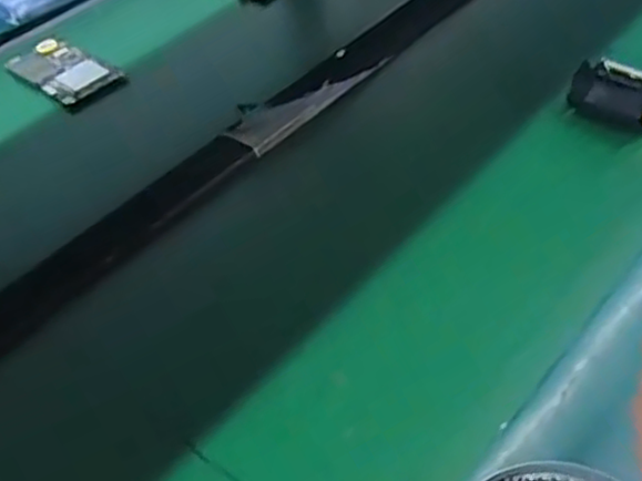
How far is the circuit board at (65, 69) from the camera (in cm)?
69.7
